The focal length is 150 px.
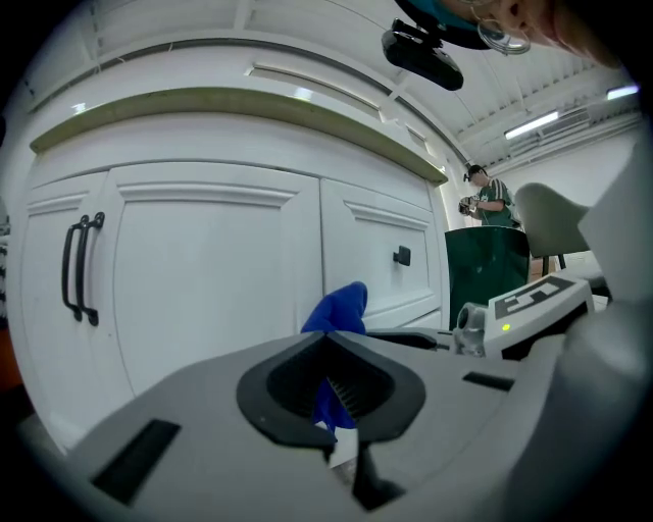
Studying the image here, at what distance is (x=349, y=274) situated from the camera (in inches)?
7.73

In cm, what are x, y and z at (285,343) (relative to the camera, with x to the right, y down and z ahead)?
(-2.5, 5.2, 8.7)

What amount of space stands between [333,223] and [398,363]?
0.163m

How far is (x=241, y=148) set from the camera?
0.152m

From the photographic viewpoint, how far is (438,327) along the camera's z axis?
288mm

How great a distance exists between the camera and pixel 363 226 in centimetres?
22.0

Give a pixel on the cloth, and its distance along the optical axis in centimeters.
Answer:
(339,304), 13.1 centimeters

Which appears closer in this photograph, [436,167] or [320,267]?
[320,267]

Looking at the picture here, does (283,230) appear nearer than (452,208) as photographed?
Yes

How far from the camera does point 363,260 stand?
0.214m

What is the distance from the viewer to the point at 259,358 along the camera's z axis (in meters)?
0.068

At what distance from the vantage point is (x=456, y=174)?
215.6cm

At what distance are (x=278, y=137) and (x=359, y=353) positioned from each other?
254mm

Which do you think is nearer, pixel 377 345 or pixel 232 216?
pixel 377 345

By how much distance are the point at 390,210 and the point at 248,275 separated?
234mm

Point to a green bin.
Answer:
(490, 266)

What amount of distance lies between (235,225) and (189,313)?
102mm

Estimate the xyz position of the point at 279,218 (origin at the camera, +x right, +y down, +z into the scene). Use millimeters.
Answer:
(-52, -47, 168)

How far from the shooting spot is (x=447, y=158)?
2085 mm
